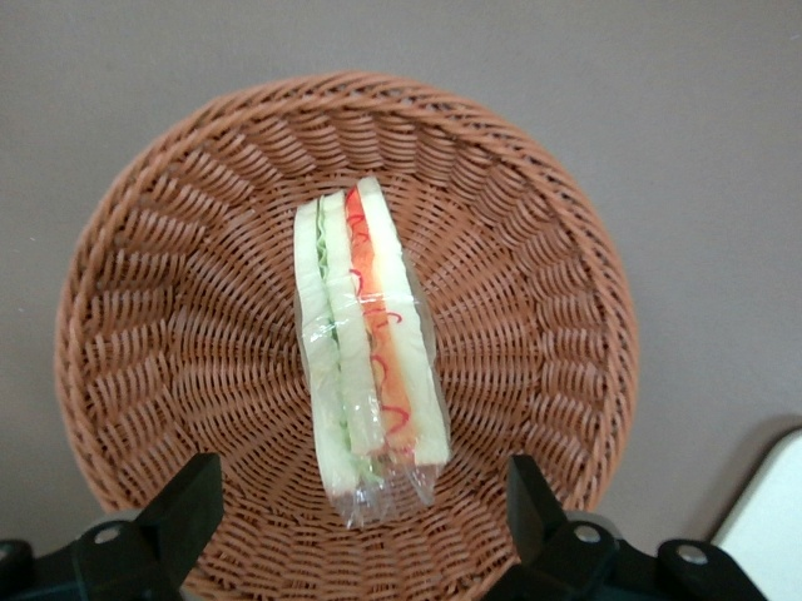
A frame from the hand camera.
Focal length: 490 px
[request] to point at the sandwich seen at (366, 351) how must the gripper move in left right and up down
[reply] Left by 0.2 cm and up by 3.1 cm.
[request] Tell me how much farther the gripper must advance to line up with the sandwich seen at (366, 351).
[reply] 3.0 cm.
